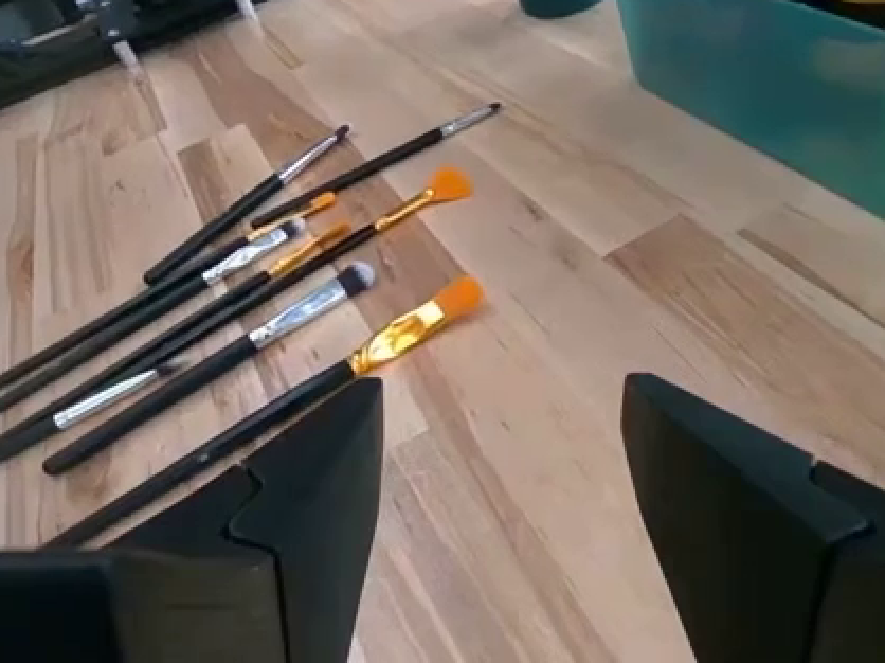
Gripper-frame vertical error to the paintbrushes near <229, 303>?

down: 5.4 centimeters

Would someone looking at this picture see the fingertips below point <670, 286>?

yes

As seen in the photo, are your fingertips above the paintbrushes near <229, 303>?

no

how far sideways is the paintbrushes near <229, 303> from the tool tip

left: 10.3 centimeters

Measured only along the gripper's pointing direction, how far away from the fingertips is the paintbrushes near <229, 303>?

17.0 centimeters

